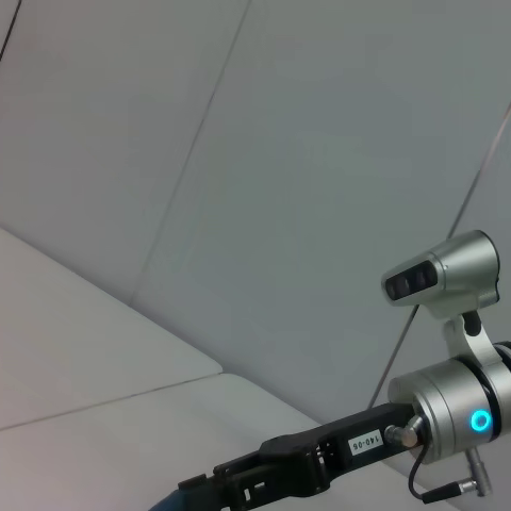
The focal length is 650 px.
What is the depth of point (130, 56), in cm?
97.6
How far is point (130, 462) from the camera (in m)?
0.551
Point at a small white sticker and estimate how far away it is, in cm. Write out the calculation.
Position in the image: (366, 439)
Endpoints: (350, 448), (381, 436)
Size in the image = sqrt((381 - 350)^2 + (448 - 436)^2) = 33 px
Physical size ≈ 2.2 cm
Distance from the camera = focal length * physical size / size in the image = 650 * 2.2 / 33 = 43.3 cm
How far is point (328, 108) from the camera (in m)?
0.844
